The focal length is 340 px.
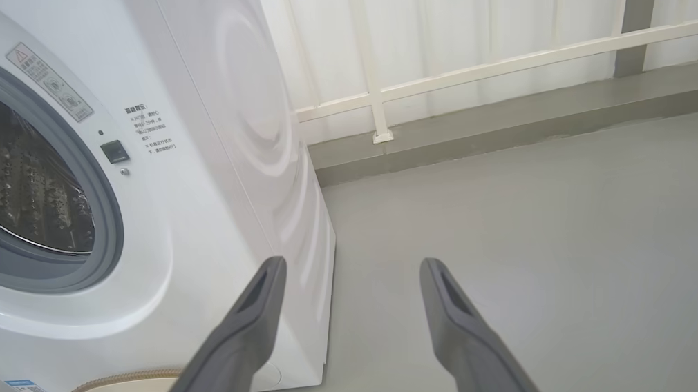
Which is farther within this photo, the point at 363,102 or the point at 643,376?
the point at 363,102

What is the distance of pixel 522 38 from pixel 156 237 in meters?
1.229

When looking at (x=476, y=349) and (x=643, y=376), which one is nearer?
(x=476, y=349)

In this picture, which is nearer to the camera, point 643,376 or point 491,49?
point 643,376

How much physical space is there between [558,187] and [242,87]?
81.1 cm

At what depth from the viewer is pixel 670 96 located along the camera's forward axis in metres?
1.045

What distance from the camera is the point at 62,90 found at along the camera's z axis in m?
0.330

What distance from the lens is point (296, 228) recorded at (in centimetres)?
58.8

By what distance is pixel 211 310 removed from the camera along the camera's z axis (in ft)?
1.457

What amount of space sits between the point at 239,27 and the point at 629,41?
123.8cm

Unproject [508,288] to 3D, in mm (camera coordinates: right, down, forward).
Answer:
(312, 182, 651)

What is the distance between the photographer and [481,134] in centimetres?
113.8

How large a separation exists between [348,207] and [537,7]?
0.851m

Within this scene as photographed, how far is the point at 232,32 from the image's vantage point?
48.5 cm

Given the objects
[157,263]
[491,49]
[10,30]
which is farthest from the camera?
[491,49]

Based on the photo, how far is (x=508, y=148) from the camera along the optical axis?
3.764ft

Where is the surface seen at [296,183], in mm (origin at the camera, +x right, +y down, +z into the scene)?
(-102, -23, 649)

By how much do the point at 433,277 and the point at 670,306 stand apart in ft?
2.264

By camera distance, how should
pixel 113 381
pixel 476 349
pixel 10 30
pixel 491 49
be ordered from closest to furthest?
1. pixel 476 349
2. pixel 10 30
3. pixel 113 381
4. pixel 491 49

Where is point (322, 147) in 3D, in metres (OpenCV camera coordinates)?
(-0.111, -0.192, 1.394)

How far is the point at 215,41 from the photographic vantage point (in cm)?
42.8

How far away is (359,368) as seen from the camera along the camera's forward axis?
1.890ft

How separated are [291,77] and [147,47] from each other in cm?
98.7
